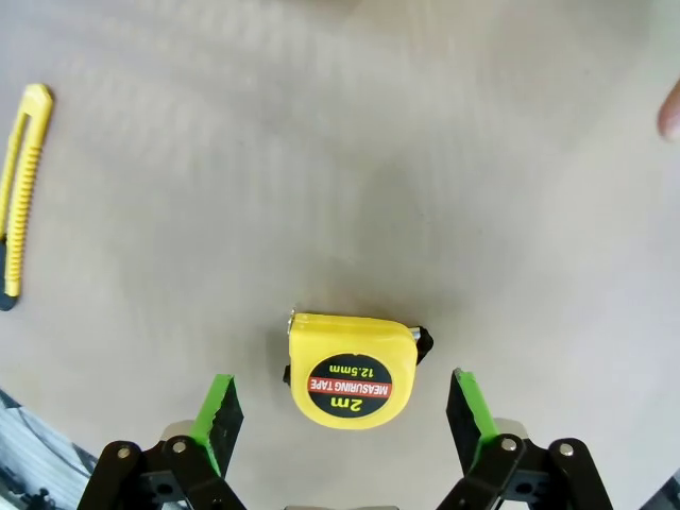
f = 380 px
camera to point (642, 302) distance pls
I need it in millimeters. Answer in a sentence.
The distance between the lens and point (642, 302) is 184 mm.
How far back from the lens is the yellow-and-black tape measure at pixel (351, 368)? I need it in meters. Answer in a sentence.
The distance from the camera to the yellow-and-black tape measure at pixel (351, 368) is 0.169 m.
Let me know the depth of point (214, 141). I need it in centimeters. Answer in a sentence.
From where the picture was taken, point (214, 141) is about 16.0 cm away.
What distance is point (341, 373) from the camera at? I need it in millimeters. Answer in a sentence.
Point (341, 373) appears at a camera distance of 170 mm.
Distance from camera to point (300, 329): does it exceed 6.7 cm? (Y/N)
Y
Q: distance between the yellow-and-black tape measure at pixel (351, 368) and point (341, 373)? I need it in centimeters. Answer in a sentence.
From the yellow-and-black tape measure at pixel (351, 368) to point (341, 373) it is 0.5 cm.
